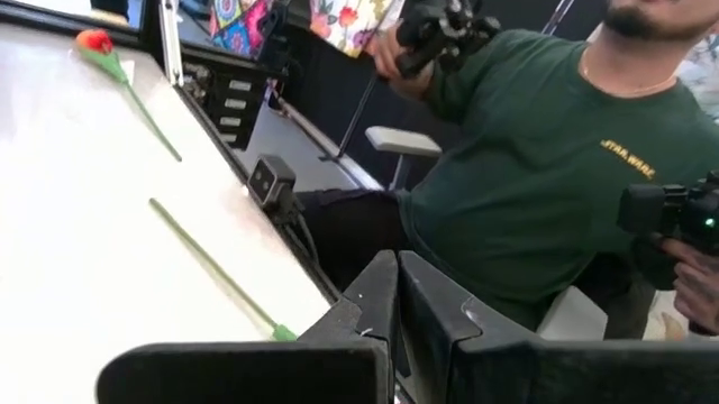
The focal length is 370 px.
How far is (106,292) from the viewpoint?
256mm

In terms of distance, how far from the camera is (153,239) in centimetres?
31.1

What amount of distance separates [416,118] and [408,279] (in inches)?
90.37

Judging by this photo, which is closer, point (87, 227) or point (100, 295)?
point (100, 295)

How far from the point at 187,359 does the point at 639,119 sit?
0.610 m

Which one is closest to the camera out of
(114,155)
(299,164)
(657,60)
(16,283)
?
(16,283)

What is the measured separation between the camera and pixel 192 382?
0.036 meters

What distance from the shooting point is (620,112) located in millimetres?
493

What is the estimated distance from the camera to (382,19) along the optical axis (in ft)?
7.300

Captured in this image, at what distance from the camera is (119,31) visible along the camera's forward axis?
614 mm

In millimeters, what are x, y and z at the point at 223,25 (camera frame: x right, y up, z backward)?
(-1230, 1581, -3160)

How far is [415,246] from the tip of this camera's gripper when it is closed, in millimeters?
575

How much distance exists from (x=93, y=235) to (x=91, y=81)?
0.301 m

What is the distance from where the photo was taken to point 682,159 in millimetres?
468

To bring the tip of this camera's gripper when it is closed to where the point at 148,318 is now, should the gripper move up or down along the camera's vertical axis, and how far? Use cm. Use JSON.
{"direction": "down", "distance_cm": 6.0}

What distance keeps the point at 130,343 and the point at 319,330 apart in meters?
0.236

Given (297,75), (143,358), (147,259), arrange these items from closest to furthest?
(143,358)
(147,259)
(297,75)

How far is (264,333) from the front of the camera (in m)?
0.283

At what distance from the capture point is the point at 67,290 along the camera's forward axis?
246 millimetres

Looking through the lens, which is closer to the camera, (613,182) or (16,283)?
(16,283)

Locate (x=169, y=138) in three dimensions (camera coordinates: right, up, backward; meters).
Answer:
(-0.240, 0.083, -0.447)

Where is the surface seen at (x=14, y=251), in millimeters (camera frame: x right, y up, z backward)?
(-244, -32, -251)

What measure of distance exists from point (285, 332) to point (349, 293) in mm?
228

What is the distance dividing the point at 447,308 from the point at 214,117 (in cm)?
80.9

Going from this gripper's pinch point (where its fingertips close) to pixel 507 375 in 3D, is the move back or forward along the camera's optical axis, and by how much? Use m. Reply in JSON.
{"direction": "back", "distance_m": 0.068}

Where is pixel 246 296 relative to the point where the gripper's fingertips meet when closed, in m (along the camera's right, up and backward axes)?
(-0.107, -0.057, -0.191)

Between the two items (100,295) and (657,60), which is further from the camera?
(657,60)
